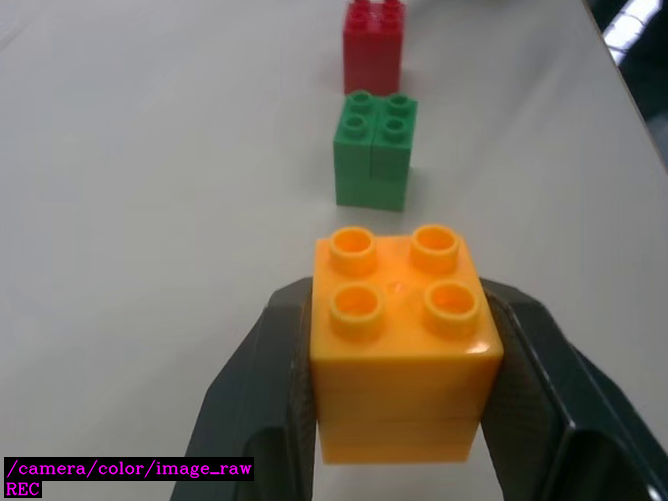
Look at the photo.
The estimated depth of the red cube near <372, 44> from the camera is 22.3 centimetres.
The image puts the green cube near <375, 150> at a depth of 17.6 centimetres.
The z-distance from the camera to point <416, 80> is 25.4 centimetres.
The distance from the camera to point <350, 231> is 8.8 centimetres.
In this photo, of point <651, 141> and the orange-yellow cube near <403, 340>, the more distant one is point <651, 141>.
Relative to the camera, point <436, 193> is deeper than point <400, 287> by 12.3 centimetres.
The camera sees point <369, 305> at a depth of 7.6 centimetres.
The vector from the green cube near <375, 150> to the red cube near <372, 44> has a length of 7.9 centimetres.
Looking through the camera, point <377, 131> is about 18.0 centimetres away.
